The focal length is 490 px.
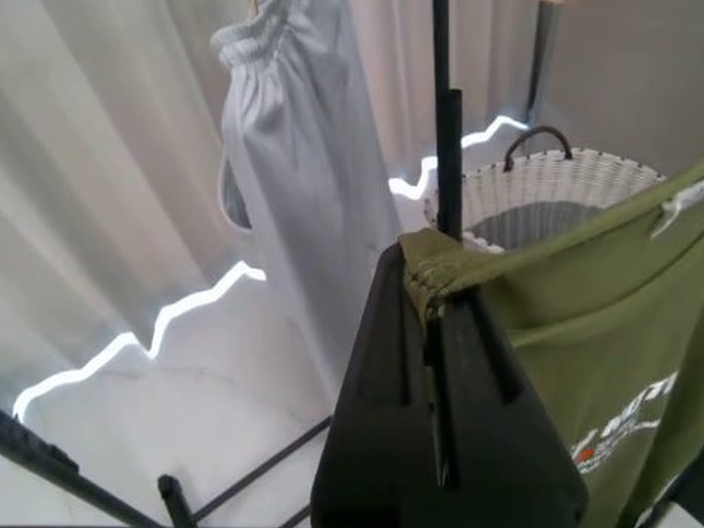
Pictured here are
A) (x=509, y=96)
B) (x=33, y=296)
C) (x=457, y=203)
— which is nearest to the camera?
(x=457, y=203)

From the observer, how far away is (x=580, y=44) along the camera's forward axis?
57.49 inches

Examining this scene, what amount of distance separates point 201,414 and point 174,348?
0.241 m

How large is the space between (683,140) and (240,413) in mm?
1424

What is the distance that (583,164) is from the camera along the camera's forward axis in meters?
1.033

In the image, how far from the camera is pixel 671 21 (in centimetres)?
122.9

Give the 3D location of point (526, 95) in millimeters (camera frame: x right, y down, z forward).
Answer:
(669, -647, 1846)

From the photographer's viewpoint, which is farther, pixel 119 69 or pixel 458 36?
pixel 458 36

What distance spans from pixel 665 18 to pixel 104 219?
153.8 cm

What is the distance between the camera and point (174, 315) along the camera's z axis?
148.3cm

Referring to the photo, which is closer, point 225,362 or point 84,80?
point 84,80

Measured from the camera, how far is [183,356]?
1381 mm

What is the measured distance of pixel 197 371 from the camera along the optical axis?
1340 mm

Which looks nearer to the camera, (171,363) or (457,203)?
(457,203)

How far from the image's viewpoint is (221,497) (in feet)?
3.561

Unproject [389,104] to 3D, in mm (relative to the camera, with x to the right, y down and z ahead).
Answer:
(123, -516, 1582)

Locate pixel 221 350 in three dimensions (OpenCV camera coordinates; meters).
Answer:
(-0.360, 0.242, 1.376)

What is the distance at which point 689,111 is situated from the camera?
4.235ft

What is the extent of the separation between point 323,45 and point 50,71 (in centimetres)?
74.7

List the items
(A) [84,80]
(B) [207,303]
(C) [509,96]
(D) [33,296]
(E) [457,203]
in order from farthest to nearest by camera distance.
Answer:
(C) [509,96] > (B) [207,303] > (D) [33,296] > (A) [84,80] > (E) [457,203]

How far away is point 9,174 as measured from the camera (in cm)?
105.7

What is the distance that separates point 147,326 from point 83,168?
0.495 m

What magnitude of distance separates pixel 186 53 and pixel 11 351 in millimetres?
875
